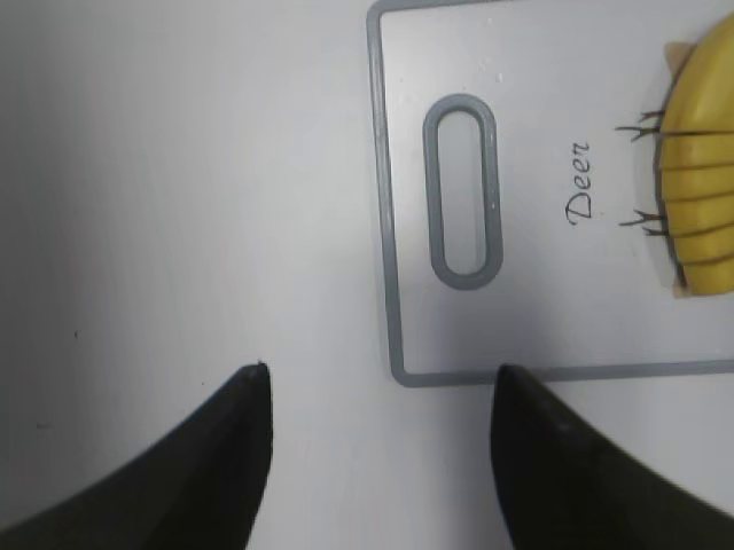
**Now find how far the point at <54, 431> is from the point at <13, 237>. Report lengths in mm.**
122

**Are the camera and the point at <432, 303> separated by more than 220mm?**
Yes

**depth check: the point at <314, 376> vs the point at <645, 487>, which is farther**
point at <314, 376>

**Along the viewing direction, how far away is the point at <498, 363>? Report lengths in mm.**
325

**Find the distance between the point at <54, 431> and the camera. Report lengths in mm.**
354

